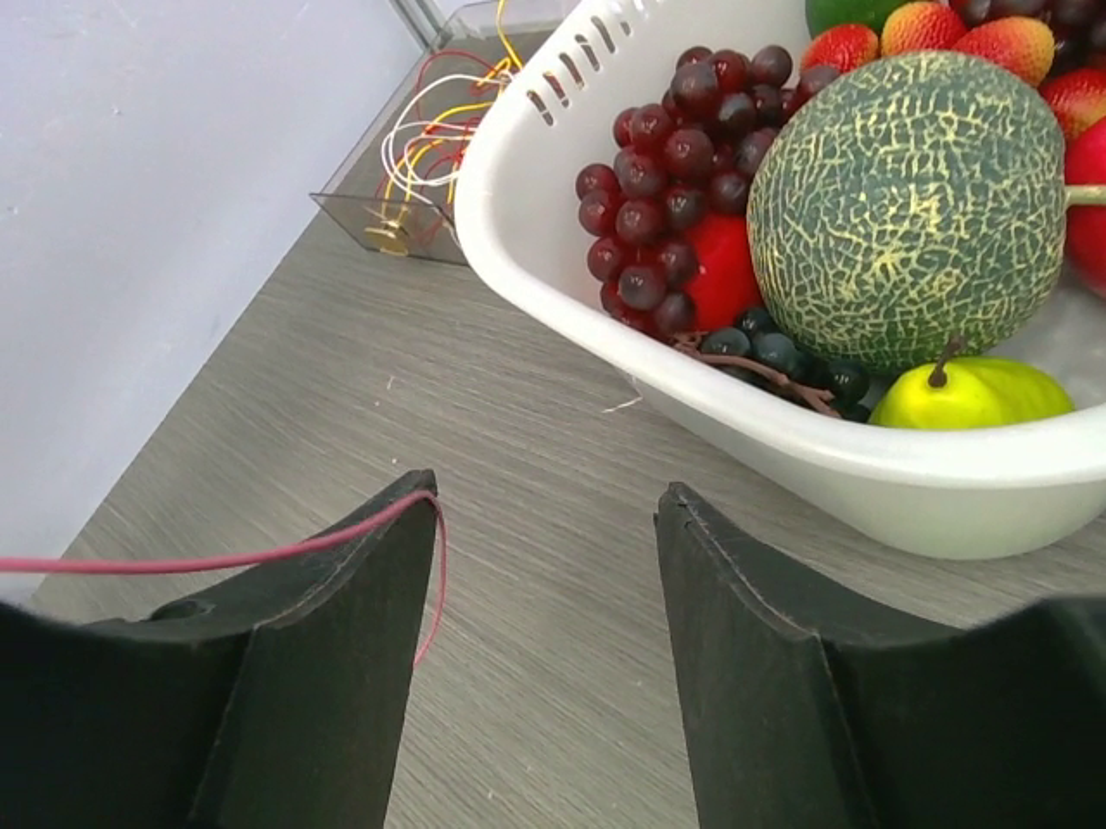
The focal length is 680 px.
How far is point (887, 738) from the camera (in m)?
0.054
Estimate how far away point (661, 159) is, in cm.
29.0
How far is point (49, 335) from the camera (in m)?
0.583
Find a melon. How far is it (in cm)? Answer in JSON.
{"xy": [908, 199], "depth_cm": 21.8}
